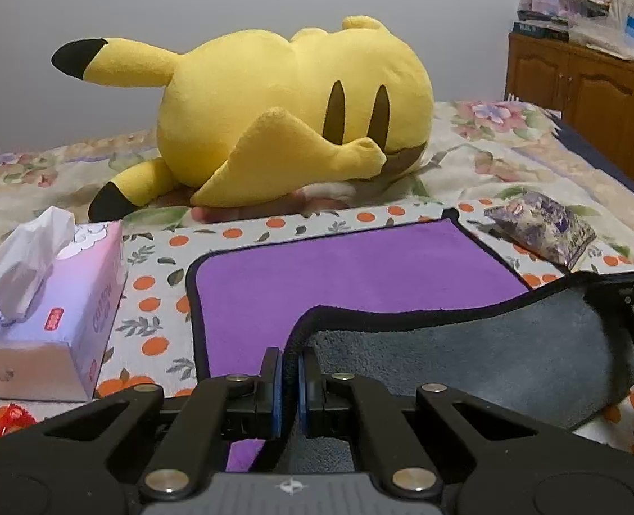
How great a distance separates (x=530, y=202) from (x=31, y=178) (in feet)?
2.51

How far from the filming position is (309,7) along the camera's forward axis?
4.491 ft

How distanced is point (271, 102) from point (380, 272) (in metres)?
0.25

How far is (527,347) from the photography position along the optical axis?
0.23m

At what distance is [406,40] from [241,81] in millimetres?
1343

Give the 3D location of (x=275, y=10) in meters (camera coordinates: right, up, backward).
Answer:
(-0.143, 0.909, -1.344)

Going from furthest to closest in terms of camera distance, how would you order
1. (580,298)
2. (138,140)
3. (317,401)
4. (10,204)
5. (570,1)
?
(570,1), (138,140), (10,204), (580,298), (317,401)

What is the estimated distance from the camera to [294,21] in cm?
138.6

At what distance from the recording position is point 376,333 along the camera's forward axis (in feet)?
0.65

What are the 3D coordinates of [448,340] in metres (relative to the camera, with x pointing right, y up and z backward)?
(0.072, -0.045, -0.218)

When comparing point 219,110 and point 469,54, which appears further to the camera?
point 469,54

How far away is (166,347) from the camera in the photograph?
0.942 feet

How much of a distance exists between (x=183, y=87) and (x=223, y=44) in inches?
3.32

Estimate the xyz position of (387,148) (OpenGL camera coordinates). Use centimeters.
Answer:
(9.4, 14.4, -53.8)

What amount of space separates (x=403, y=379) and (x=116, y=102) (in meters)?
1.54

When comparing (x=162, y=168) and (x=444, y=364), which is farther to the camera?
(x=162, y=168)

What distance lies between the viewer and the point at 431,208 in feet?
1.62

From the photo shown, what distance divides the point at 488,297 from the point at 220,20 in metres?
1.40

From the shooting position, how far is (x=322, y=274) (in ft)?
1.20

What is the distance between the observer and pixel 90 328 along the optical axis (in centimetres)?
24.8

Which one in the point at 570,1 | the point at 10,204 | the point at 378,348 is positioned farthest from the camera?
the point at 570,1

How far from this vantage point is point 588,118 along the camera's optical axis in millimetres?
1301

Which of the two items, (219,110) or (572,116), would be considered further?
(572,116)
